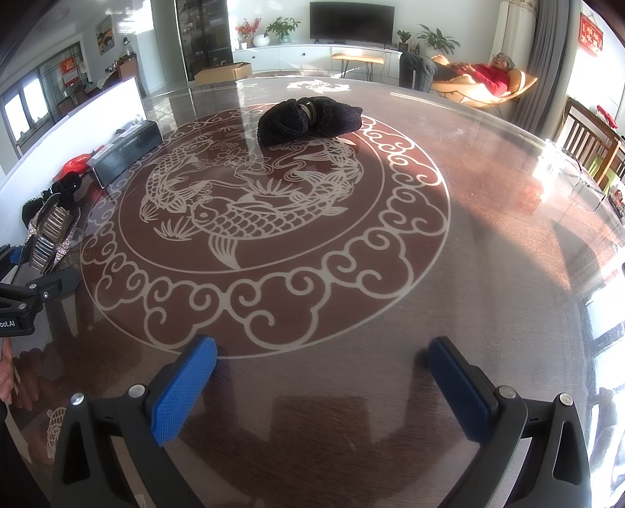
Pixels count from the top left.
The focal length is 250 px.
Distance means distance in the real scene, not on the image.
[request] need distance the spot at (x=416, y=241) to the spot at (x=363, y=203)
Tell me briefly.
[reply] approx 4.7 cm
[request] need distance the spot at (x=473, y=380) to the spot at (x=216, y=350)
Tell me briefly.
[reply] approx 11.1 cm
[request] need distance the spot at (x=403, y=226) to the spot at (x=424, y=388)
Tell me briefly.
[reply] approx 10.2 cm
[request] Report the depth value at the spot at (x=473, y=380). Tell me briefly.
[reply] It's 6.6 cm away.
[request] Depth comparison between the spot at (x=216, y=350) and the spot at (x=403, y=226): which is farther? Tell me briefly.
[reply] The farther one is the spot at (x=403, y=226).
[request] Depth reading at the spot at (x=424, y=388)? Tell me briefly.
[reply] Estimated at 9.6 cm.
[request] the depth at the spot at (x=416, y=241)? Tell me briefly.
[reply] It's 14.9 cm away.
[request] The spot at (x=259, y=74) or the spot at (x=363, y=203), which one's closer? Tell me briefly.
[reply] That's the spot at (x=363, y=203).
